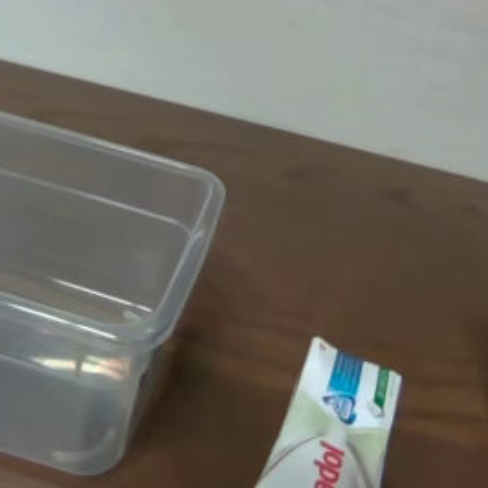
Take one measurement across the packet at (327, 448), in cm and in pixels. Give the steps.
Physical span ≈ 4.7 cm
Edges: (281, 430), (381, 469)
Span in pixels = √((381 − 281)² + (469 − 430)²) = 107 px
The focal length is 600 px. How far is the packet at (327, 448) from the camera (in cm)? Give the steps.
Distance from the camera = focal length × physical span / span in pixels = 600 × 4.7 / 107 = 26.4 cm
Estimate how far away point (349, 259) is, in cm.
44.5
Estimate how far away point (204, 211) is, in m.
0.289
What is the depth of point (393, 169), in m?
0.594
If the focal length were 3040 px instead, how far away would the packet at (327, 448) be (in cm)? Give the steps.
Distance from the camera = focal length × physical span / span in pixels = 3040 × 4.7 / 107 = 133.5 cm
